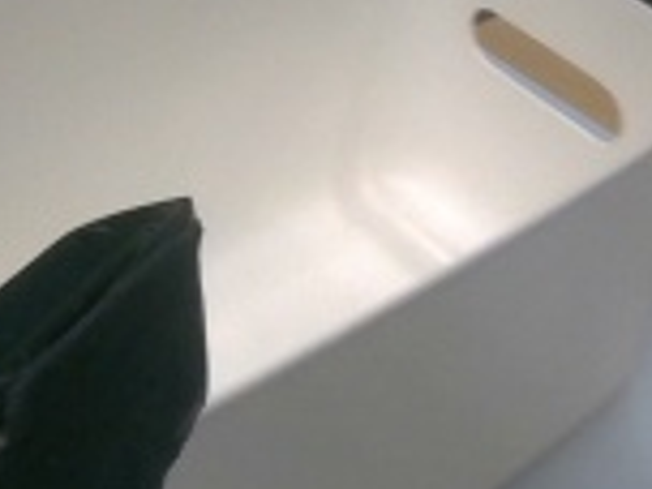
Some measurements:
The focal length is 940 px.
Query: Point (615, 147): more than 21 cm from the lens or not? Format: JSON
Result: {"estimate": true}
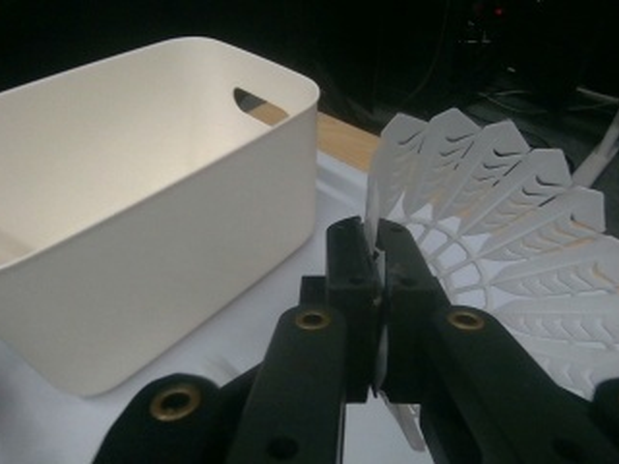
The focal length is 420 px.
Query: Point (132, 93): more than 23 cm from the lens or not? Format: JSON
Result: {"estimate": true}
